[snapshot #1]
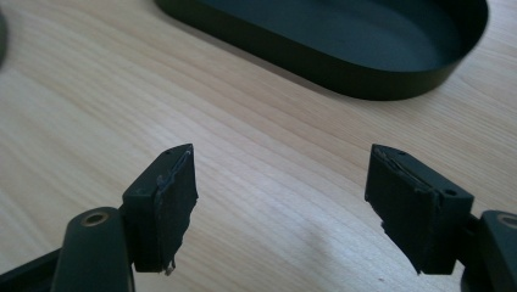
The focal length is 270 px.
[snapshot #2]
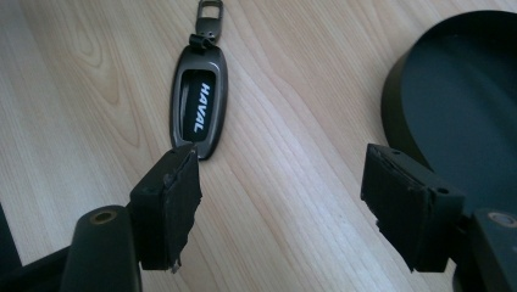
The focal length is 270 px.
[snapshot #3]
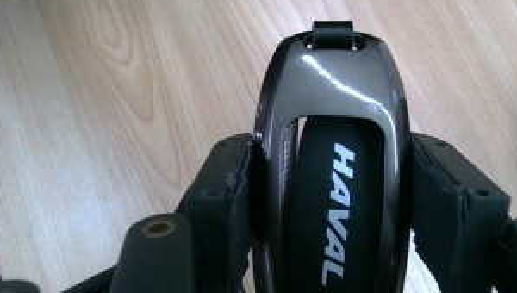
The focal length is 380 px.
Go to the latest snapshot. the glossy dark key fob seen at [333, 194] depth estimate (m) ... 0.085
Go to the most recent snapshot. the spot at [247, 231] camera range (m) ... 0.086
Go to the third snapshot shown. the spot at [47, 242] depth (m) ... 0.205
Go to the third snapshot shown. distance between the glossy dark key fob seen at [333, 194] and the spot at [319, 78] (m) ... 0.027
